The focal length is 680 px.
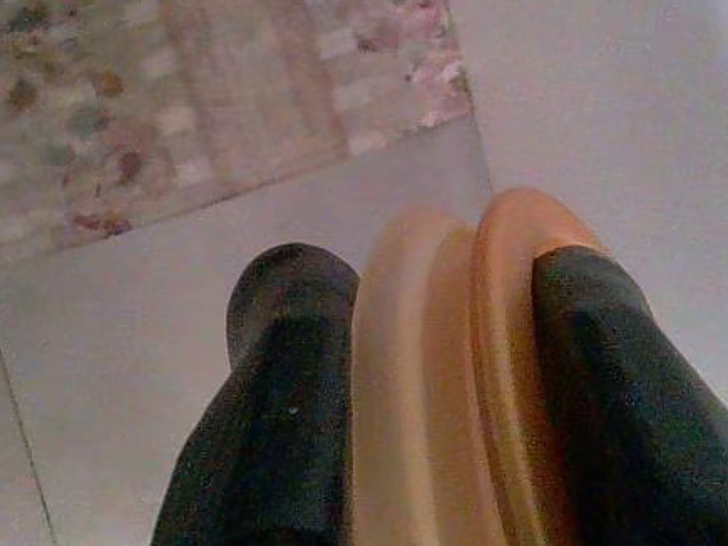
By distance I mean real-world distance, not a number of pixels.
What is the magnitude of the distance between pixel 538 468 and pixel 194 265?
58.9cm

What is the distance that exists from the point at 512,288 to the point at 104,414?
624 mm

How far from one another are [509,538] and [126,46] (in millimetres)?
624

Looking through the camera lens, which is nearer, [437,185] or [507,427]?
[507,427]

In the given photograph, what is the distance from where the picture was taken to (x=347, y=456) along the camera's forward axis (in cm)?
6.3

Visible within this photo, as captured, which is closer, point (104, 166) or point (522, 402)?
point (522, 402)

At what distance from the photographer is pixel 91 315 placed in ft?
2.046

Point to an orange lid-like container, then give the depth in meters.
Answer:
(471, 416), 0.070 meters

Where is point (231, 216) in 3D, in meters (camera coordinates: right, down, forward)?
(-0.122, -0.052, 0.626)

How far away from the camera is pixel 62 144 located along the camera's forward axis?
60.3 cm

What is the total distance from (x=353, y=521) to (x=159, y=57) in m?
0.610

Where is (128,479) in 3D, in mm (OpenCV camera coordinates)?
(-220, 193, 642)

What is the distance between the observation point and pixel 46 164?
0.603 m

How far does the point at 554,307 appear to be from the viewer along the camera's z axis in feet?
0.239

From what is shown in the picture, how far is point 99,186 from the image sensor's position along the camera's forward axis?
61.0 centimetres

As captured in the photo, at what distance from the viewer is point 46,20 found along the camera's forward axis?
589mm

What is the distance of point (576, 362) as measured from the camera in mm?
66
